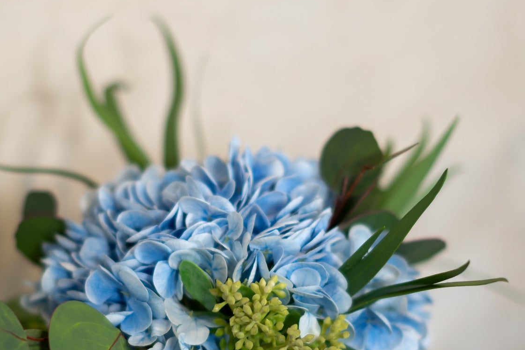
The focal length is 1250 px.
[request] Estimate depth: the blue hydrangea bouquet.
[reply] I'd say 61.2 centimetres.
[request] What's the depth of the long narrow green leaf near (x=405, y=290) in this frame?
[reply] Its depth is about 63.9 centimetres.
